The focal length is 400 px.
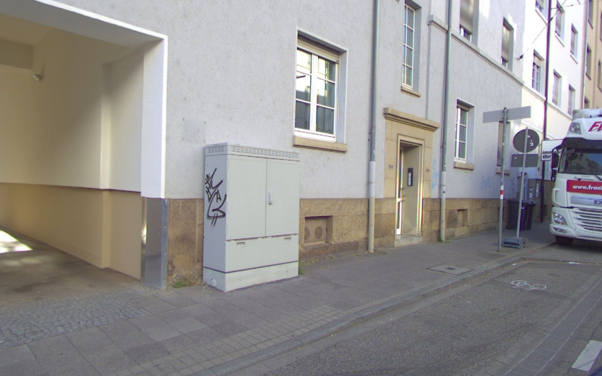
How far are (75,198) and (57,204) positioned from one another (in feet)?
3.25

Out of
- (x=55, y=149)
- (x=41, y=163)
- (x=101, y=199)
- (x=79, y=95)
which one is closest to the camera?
(x=101, y=199)

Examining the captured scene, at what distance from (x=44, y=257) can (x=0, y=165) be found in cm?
611

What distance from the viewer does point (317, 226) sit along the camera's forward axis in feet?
25.0

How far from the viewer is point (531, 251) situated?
9.87m

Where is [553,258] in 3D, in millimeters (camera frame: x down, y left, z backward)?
(1495, -5477, -9389)

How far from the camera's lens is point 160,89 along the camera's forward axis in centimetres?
496

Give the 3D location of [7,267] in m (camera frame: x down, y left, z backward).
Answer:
(1.15, 4.36, -5.59)

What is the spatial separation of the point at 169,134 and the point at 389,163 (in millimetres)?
5457

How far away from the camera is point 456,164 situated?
11.8 m

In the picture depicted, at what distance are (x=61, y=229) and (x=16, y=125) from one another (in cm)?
392

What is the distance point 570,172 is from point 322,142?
7.93m

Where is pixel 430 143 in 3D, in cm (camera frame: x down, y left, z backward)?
(-108, -323, -1056)

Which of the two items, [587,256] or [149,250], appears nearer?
[149,250]

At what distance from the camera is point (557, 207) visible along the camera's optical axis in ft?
38.3

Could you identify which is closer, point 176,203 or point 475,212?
point 176,203

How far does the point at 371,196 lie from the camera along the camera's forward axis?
8452 millimetres

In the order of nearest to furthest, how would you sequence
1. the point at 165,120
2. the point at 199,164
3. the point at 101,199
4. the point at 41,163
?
the point at 165,120 < the point at 199,164 < the point at 101,199 < the point at 41,163

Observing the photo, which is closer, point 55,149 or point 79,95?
point 79,95

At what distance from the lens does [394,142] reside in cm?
928

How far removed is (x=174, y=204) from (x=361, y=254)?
4.15 m

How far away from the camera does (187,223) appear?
5.20 meters

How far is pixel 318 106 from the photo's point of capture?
8199 mm
